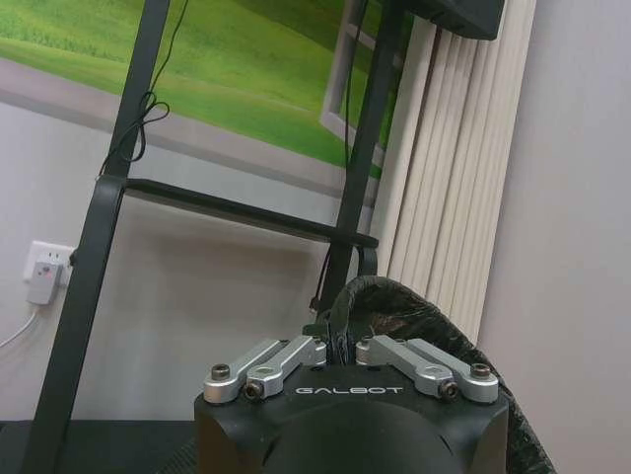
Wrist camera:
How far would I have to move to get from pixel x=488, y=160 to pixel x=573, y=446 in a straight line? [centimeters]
It's about 72.4 centimeters.

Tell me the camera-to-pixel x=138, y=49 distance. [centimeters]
72.9 centimeters or so.

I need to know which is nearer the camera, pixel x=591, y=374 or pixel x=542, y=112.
Pixel x=591, y=374 is closer.

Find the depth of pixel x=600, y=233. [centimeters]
I'd say 89.6 centimeters.

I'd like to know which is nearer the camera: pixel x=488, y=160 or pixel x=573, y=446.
It's pixel x=573, y=446.

